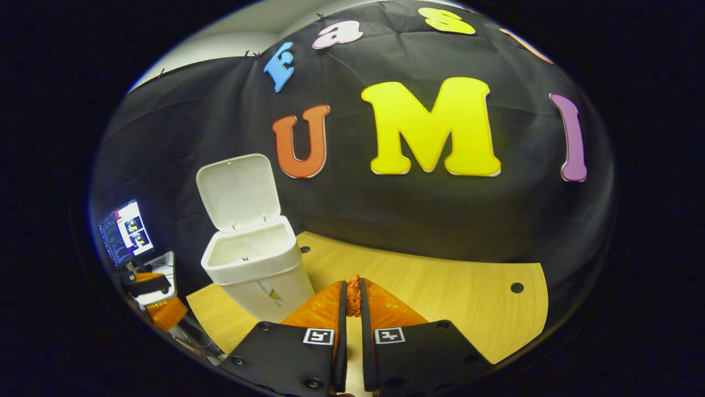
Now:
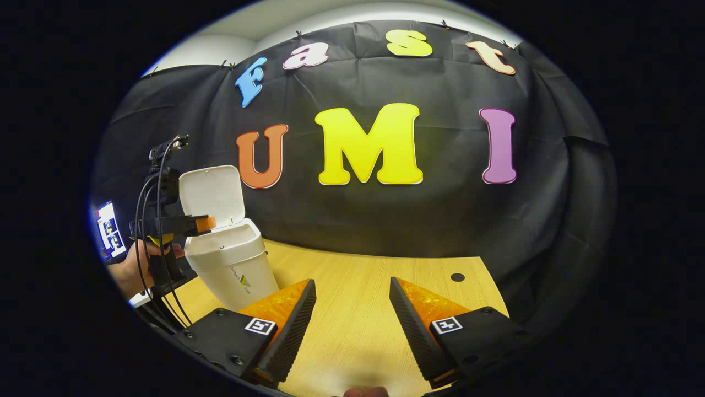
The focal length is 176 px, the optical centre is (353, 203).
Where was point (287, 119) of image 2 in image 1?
[327, 99]
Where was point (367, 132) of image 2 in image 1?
[429, 110]
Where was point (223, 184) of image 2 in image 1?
[252, 178]
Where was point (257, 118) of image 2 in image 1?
[293, 101]
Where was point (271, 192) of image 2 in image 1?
[314, 182]
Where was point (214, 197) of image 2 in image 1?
[242, 192]
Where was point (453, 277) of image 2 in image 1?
[512, 287]
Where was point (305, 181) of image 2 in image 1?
[354, 169]
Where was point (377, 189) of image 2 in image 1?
[443, 182]
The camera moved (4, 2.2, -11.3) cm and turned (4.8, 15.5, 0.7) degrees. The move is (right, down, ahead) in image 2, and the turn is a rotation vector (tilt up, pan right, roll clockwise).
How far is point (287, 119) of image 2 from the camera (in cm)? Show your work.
In image 1: (327, 99)
Lens distortion: too large to triangulate
Depth by eye: about 61.6 cm
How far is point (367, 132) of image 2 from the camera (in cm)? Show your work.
In image 1: (429, 110)
Lens distortion: too large to triangulate
Depth by eye: about 55.5 cm
